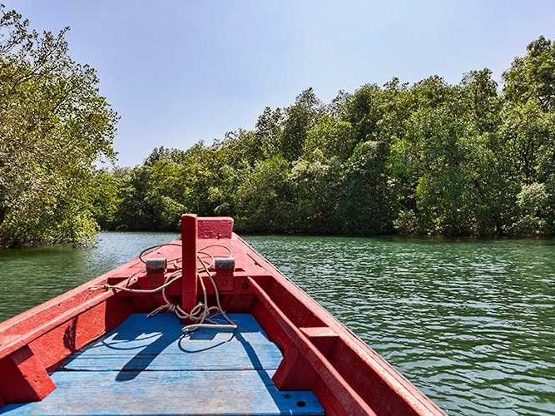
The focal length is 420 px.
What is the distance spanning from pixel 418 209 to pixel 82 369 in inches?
1464

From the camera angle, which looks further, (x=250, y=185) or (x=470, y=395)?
(x=250, y=185)

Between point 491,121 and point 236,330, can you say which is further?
point 491,121

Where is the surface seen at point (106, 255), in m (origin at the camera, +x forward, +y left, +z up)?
(21.50, 8.64, -2.38)

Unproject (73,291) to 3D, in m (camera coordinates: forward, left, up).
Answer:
(3.60, 1.73, -0.71)

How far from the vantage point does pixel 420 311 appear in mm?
8688

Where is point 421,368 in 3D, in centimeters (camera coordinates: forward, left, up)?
(557, -190, -211)

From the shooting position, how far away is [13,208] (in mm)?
16865

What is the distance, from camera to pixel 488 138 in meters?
32.9

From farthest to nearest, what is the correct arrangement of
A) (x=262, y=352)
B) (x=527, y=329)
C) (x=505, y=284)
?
(x=505, y=284), (x=527, y=329), (x=262, y=352)

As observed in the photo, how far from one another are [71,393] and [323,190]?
39.5 metres

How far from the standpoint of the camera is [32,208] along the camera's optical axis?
58.0ft

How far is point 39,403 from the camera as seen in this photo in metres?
2.32

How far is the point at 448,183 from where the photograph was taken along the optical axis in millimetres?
31608

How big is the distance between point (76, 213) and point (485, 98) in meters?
34.3

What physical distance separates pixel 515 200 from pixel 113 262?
2802cm

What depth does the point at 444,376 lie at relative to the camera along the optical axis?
5.30 m

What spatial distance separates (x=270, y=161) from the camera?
150ft

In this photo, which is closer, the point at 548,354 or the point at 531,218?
the point at 548,354

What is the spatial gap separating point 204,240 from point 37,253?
1602cm

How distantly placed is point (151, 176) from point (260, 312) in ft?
207

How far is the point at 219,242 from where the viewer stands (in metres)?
8.22

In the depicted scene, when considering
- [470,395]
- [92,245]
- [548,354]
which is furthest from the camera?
[92,245]
